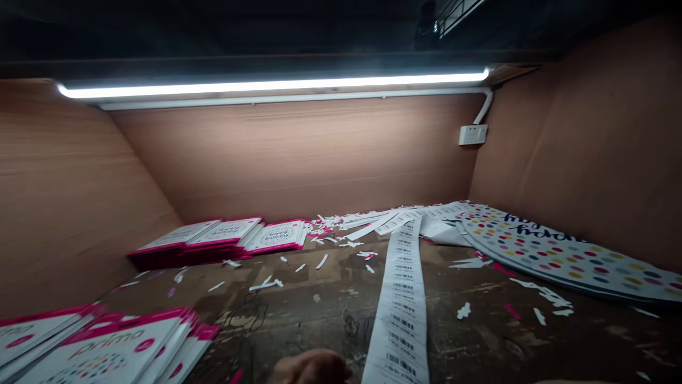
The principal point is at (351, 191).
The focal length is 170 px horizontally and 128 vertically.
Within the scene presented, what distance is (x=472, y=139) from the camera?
64.1cm

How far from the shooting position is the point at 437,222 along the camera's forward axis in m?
0.56

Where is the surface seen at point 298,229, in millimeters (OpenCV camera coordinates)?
(-191, 183, 606)

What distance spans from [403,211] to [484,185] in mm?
389

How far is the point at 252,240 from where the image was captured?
567 mm

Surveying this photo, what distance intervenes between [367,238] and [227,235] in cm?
43.5

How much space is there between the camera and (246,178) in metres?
0.63

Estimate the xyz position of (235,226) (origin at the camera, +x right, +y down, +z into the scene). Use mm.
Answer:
(-397, 160, 574)

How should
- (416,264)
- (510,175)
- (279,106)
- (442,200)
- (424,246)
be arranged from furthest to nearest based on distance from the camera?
1. (442,200)
2. (510,175)
3. (279,106)
4. (424,246)
5. (416,264)

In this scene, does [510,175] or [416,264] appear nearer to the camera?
[416,264]

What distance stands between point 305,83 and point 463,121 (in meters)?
0.58

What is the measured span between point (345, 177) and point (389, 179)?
0.613ft

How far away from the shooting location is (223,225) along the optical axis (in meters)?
0.59

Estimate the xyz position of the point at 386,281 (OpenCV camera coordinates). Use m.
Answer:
(0.076, 0.260, 0.365)

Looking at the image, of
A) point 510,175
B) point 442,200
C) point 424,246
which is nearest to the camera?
point 424,246

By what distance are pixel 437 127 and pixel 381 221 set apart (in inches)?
20.32

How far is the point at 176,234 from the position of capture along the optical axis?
53.7cm

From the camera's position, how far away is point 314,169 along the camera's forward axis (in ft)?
2.10

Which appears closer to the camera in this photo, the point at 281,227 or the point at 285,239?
the point at 285,239

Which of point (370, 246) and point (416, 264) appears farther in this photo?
point (370, 246)

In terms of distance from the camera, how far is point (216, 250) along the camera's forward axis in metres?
0.48

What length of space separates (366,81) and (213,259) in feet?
2.65

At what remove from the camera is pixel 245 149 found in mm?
594
